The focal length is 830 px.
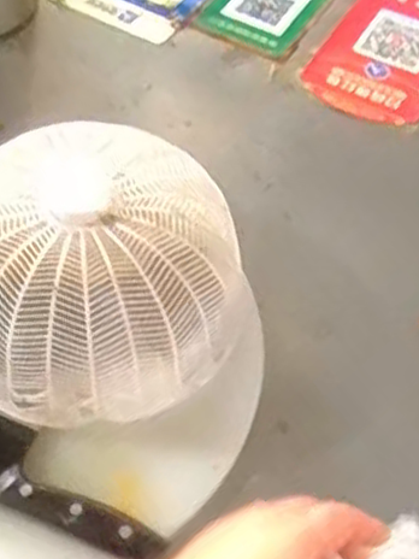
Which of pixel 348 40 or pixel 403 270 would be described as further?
pixel 348 40

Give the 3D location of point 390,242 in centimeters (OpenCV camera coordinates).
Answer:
(15.6, -3.0, 74.7)

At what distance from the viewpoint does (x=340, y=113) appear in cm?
81.3

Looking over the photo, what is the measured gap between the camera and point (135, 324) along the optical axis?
583mm

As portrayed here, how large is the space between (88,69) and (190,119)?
128mm

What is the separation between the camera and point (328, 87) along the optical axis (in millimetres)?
830

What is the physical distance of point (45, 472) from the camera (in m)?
0.548

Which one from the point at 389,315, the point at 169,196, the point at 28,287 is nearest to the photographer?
the point at 28,287

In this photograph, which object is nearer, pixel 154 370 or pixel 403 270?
pixel 154 370

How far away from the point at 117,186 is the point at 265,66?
31.3 centimetres

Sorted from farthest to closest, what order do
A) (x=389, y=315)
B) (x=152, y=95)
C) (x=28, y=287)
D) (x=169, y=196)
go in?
1. (x=152, y=95)
2. (x=389, y=315)
3. (x=169, y=196)
4. (x=28, y=287)

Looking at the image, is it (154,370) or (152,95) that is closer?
(154,370)

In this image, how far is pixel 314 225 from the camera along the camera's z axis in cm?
75.4

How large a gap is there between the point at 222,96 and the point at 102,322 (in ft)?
1.078

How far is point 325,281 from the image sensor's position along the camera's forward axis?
724 millimetres

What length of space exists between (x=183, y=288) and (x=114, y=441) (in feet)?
0.392

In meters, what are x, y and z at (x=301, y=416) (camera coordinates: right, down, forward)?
(0.070, 0.105, 0.639)

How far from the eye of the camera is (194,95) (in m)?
0.819

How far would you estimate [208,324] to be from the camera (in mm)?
607

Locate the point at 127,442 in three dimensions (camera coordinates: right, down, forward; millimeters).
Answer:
(-58, 115, 578)

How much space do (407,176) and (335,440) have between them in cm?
27.1

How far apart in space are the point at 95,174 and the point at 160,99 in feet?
0.855

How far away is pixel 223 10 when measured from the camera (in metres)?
0.898
